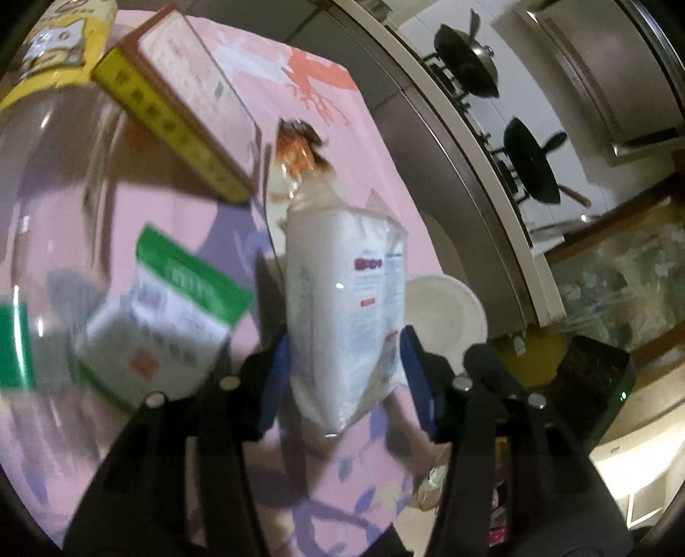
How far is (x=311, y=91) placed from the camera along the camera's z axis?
10.87 inches

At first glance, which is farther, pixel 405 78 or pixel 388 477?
pixel 405 78

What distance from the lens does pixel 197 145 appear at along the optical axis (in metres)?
0.10

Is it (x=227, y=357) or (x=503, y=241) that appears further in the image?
(x=503, y=241)

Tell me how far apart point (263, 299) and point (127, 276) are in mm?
82

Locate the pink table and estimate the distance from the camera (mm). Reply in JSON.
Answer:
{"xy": [342, 479], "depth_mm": 148}

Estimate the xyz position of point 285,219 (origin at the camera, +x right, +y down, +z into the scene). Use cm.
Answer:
(-4.4, -3.7, 18.3)

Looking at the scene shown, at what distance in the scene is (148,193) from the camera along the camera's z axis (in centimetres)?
11.3

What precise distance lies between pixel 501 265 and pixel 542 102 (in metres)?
0.79

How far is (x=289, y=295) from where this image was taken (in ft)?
0.34

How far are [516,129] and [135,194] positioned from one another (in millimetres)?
882

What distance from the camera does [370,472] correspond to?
0.17 meters

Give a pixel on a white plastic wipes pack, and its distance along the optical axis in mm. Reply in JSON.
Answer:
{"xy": [344, 309], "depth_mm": 93}

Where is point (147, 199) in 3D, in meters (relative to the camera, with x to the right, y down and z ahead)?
(-0.111, -0.039, 0.112)

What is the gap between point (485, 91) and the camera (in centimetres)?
60.7

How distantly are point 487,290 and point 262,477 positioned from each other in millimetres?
710

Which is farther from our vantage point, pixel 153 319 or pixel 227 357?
pixel 227 357

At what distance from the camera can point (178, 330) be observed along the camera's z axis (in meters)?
0.10

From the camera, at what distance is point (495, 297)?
2.157ft
